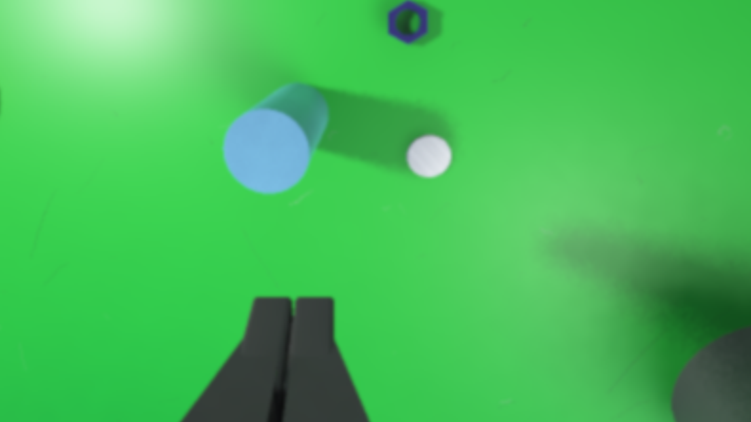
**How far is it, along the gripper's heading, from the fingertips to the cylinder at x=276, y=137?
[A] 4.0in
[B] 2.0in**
[B] 2.0in

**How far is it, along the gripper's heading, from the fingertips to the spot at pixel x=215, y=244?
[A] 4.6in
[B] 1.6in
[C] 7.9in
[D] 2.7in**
[A] 4.6in

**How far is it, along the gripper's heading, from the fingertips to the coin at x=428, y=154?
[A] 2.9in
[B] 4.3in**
[B] 4.3in

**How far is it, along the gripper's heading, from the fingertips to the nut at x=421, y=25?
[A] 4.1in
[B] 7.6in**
[A] 4.1in

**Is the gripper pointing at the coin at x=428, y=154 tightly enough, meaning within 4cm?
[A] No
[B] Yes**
[A] No

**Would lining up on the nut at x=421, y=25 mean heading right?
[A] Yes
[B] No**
[A] Yes

